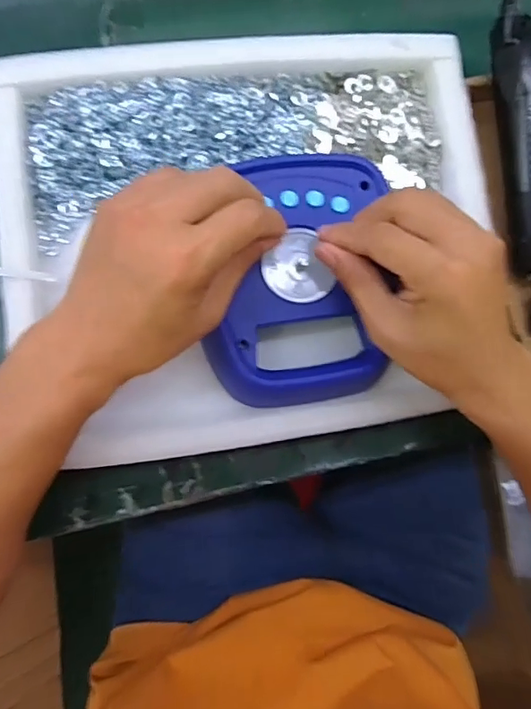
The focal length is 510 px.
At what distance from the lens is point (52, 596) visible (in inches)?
33.60

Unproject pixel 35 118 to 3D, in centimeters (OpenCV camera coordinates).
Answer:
(-16.7, -17.1, 36.4)

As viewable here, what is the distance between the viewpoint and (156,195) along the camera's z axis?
0.904 ft

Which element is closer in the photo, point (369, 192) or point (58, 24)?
point (369, 192)

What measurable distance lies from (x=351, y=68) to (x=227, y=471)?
1.082 feet

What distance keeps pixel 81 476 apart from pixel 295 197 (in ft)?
0.850

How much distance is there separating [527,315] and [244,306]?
9.81 inches

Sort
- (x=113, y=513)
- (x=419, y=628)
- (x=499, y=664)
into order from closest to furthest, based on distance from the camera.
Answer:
(x=113, y=513)
(x=419, y=628)
(x=499, y=664)

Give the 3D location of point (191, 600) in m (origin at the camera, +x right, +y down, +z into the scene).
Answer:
(-0.072, 0.238, 0.502)

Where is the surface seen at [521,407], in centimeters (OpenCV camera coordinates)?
(16.6, 3.4, 32.8)

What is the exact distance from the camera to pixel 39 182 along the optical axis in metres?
0.361

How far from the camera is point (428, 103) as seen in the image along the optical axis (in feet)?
1.320

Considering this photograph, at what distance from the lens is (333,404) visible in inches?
14.64

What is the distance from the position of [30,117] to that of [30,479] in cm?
25.5

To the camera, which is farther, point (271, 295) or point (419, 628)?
point (419, 628)

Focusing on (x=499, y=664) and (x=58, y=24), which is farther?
(x=499, y=664)

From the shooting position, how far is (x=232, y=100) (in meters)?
0.379

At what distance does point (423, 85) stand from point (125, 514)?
1.352 feet

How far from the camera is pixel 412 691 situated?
0.417m

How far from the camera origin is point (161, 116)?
37.0 centimetres

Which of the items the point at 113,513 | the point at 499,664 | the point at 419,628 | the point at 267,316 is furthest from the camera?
the point at 499,664

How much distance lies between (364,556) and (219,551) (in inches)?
6.16

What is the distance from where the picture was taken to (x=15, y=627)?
2.625 feet
